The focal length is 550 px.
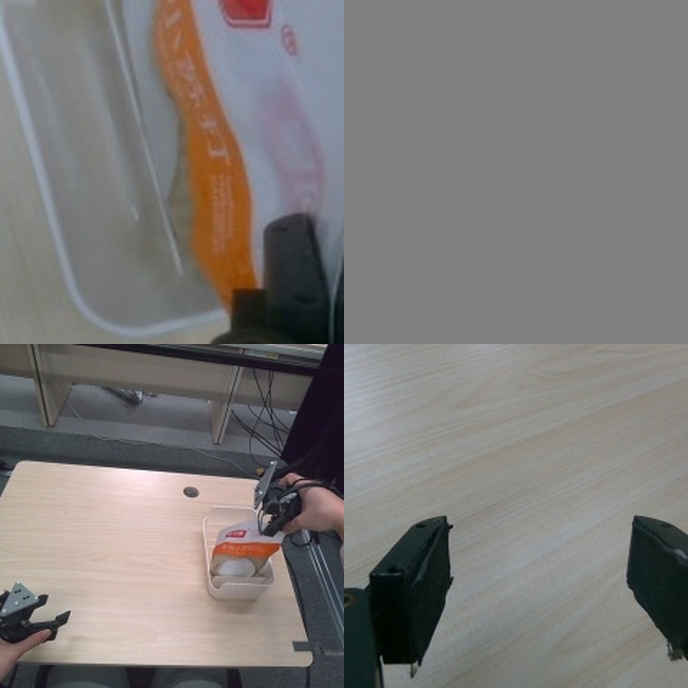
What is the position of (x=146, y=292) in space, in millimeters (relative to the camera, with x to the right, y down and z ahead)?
(-11, 55, 250)

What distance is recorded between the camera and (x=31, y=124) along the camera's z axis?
0.198 meters

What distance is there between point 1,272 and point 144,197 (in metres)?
0.085

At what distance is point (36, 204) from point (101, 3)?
0.105 m

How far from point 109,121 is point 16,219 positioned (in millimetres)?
70

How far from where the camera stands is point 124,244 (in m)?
0.282

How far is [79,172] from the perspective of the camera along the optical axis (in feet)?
0.884

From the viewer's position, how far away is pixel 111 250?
275mm

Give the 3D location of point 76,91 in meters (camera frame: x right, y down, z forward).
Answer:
(-0.044, -0.037, 0.273)

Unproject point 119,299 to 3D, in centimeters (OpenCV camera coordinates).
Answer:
(-2.1, 5.3, 22.8)

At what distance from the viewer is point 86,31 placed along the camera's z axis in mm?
268

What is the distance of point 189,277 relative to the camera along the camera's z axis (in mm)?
270

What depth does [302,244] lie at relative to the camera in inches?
3.76

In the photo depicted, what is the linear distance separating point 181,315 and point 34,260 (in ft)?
0.369

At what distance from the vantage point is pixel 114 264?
0.264 m

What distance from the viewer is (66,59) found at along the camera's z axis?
0.265 m

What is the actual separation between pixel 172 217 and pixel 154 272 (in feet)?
0.096

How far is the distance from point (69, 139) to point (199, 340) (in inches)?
5.08
